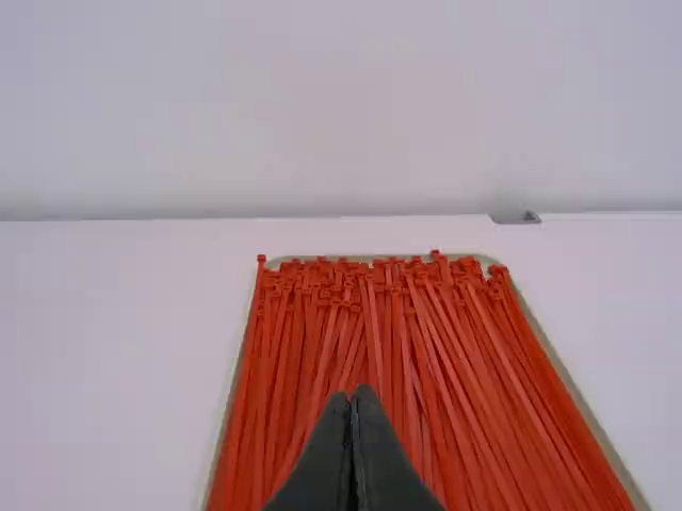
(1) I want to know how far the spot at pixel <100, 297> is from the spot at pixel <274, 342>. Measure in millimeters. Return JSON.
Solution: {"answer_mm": 196}
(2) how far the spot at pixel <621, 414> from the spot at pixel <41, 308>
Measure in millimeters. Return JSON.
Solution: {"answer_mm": 509}
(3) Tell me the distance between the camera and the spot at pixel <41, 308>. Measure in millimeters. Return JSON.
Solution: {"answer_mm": 394}
